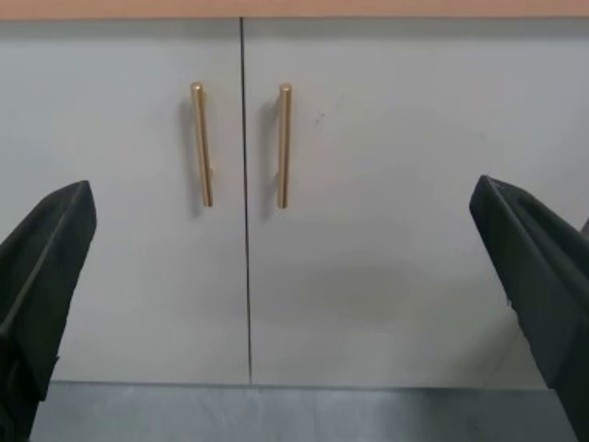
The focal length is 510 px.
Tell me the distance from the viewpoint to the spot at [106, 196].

58.4 cm

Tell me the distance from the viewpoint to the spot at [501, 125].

54.1 cm

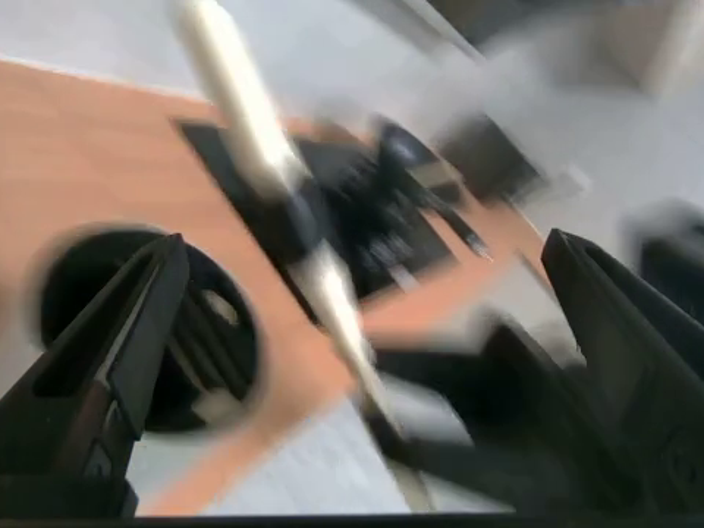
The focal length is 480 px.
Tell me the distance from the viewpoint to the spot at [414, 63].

122.3 cm

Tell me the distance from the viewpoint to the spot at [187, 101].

87.5 cm

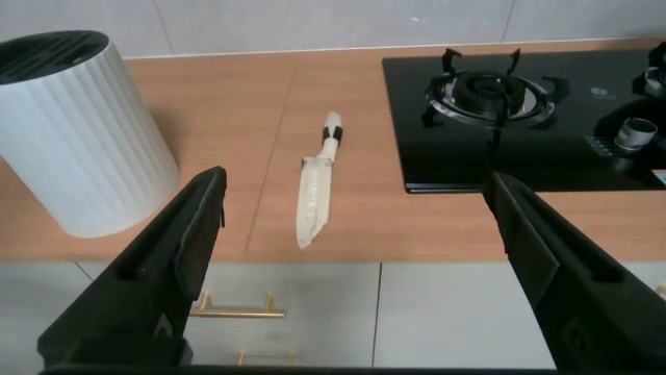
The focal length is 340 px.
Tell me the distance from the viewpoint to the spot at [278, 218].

43.7 cm

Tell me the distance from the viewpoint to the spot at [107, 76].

35.4 cm

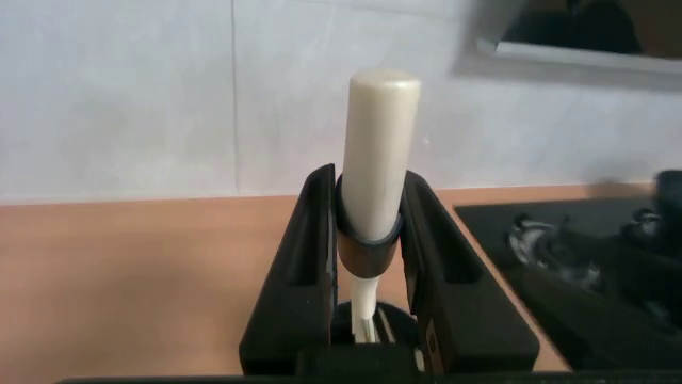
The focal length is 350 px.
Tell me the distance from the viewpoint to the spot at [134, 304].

52.4 cm

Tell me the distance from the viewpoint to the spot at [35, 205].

64.0 cm

